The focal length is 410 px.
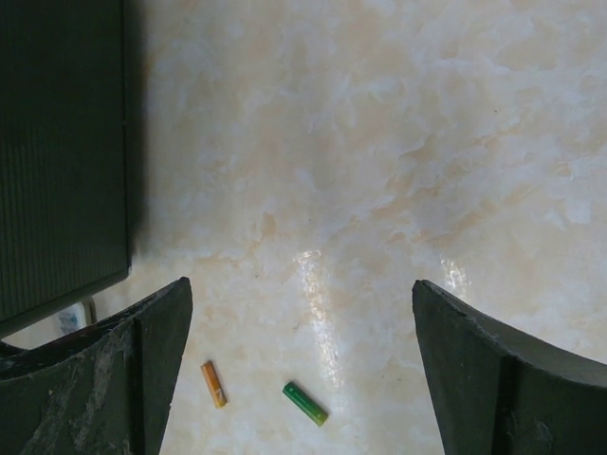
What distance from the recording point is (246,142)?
0.353 meters

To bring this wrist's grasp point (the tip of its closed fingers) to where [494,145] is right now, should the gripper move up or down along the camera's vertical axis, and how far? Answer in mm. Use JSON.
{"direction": "up", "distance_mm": 74}

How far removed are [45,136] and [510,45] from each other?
0.315m

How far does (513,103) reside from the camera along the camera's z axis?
24.9cm

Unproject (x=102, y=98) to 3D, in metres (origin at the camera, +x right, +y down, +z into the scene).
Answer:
(-0.167, -0.108, 0.344)

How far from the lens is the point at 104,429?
8.5cm

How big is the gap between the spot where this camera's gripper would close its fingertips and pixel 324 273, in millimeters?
180

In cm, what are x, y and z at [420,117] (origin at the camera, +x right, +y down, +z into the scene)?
(8.0, -7.5, 27.8)

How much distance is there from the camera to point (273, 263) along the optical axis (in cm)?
35.1

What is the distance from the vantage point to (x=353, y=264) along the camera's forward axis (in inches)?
12.36

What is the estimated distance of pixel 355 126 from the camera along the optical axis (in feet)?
0.993

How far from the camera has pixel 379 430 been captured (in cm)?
31.7

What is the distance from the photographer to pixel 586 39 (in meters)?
0.228

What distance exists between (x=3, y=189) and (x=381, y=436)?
0.317 meters

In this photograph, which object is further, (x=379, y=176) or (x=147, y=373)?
(x=379, y=176)

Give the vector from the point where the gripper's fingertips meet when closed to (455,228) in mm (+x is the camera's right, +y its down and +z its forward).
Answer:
(103, -21, 125)

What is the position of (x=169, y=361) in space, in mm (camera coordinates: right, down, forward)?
(-41, 41, 125)

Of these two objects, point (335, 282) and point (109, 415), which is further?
point (335, 282)

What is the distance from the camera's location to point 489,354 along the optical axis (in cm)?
8.5

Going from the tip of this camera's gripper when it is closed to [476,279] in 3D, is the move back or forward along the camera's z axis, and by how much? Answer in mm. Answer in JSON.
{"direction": "forward", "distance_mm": 121}

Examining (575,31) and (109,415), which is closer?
(109,415)

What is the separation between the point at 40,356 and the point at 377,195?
248 millimetres

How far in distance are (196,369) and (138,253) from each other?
13.5cm

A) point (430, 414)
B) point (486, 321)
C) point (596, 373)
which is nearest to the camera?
point (596, 373)

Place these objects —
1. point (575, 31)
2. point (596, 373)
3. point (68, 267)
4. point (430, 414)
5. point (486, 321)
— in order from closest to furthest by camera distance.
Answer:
point (596, 373) → point (486, 321) → point (575, 31) → point (430, 414) → point (68, 267)

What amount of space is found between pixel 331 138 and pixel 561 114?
0.496 feet

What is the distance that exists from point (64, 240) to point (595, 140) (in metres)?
0.364
